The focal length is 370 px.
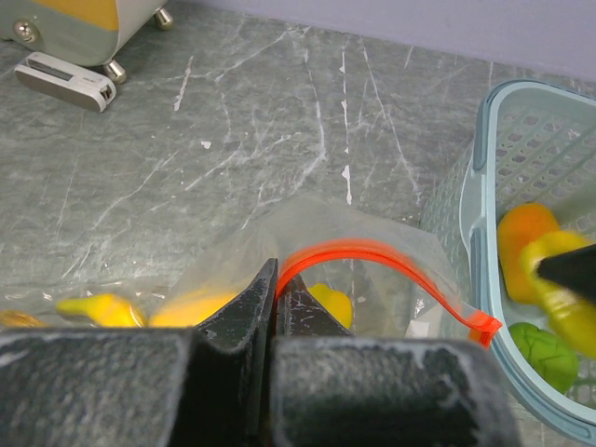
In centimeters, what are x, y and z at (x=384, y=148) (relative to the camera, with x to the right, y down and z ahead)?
(11.8, -10.5, 49.4)

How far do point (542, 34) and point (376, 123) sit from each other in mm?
347

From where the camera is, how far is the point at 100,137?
42.2 cm

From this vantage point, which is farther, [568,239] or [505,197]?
[505,197]

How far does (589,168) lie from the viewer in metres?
0.367

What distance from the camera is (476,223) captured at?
0.266m

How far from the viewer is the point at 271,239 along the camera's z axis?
393mm

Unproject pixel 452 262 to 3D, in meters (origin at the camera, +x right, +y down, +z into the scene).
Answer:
(0.135, 0.032, 0.317)

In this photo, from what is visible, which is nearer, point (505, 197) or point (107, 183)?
point (107, 183)

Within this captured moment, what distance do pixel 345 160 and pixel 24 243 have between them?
1.195 feet

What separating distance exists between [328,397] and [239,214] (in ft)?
1.236

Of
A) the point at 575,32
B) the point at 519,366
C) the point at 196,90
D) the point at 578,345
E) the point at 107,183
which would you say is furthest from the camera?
the point at 575,32

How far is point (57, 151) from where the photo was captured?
0.404m

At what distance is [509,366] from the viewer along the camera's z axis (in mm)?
211

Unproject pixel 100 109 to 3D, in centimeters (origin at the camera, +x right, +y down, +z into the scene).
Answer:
(-23.4, -13.9, 43.0)

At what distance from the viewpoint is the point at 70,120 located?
42.5 centimetres

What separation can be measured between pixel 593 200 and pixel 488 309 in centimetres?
25.6

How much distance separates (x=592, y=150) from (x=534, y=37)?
0.353m

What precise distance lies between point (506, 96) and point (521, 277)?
0.627 ft

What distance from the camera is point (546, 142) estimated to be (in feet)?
1.213

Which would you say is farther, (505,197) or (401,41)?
(401,41)

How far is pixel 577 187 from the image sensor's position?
1.264 ft

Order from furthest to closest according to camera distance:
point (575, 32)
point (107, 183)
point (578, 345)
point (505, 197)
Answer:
1. point (575, 32)
2. point (505, 197)
3. point (107, 183)
4. point (578, 345)
